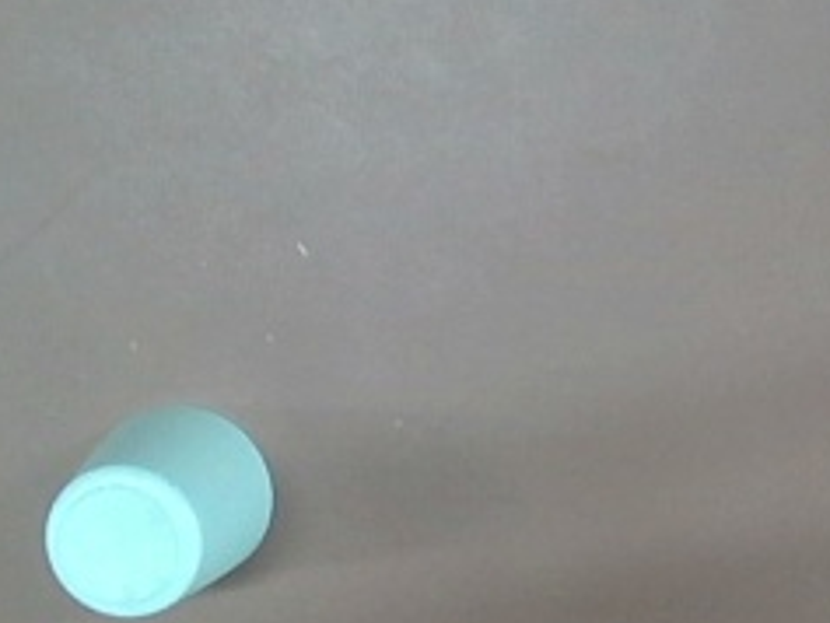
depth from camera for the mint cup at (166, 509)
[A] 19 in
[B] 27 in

A

